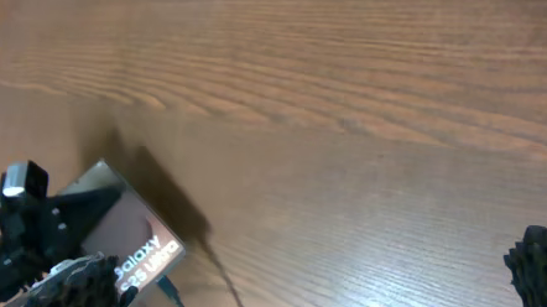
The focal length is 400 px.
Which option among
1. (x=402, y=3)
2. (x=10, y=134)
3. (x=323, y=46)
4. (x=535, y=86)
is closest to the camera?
(x=535, y=86)

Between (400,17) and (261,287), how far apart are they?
0.980 feet

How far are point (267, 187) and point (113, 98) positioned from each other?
0.29m

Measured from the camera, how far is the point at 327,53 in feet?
1.32

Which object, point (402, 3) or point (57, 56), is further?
point (57, 56)

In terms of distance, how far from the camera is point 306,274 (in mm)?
393

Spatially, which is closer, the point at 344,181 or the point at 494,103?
the point at 494,103

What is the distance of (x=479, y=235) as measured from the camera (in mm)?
314

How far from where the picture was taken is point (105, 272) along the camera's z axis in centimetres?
9.2

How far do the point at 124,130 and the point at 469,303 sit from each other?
45.3 centimetres

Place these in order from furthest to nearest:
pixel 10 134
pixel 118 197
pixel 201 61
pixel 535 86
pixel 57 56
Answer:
pixel 10 134 → pixel 57 56 → pixel 201 61 → pixel 118 197 → pixel 535 86

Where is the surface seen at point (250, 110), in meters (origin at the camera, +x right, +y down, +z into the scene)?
(-0.024, -0.048, 0.446)

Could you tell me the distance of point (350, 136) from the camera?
0.38 metres

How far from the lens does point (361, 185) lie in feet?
1.21

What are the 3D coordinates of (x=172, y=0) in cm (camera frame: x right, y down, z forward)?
(-13.3, -20.3, 53.1)

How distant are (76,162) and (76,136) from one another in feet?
0.13

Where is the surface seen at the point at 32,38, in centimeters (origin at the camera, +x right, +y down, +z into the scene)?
(-41.3, -19.8, 70.6)

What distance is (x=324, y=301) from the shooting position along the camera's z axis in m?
0.38

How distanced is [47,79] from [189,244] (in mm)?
401

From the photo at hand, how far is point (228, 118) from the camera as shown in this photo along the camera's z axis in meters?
0.46

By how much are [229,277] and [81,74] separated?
0.39 m

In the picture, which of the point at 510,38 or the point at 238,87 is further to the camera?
the point at 238,87

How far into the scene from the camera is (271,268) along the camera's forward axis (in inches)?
16.28
